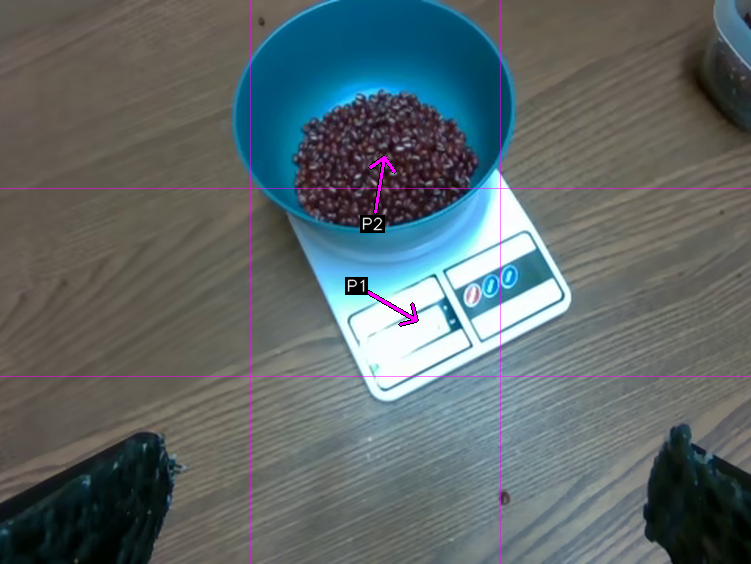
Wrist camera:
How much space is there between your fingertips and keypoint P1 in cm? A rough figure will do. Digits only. 25
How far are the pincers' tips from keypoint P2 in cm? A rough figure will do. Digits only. 27
